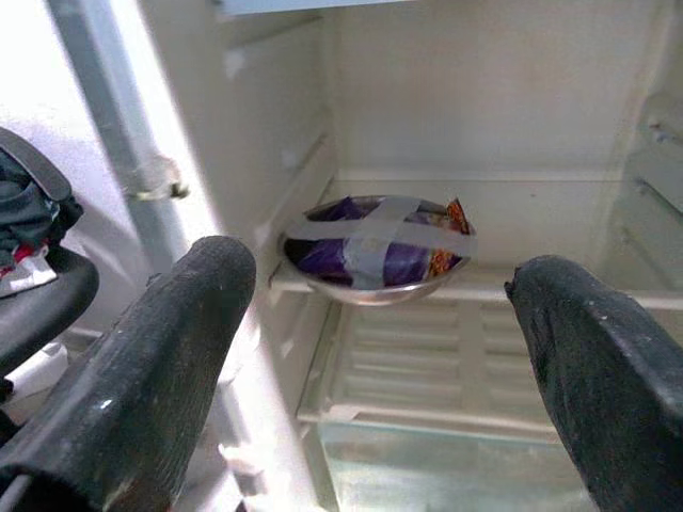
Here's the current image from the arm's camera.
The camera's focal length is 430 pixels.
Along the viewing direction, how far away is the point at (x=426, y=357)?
approximately 0.465 metres
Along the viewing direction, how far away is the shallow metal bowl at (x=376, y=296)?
approximately 0.291 metres
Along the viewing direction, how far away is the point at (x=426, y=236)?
approximately 0.319 metres
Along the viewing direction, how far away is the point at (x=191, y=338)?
approximately 0.070 metres
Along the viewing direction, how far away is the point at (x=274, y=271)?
approximately 0.344 metres
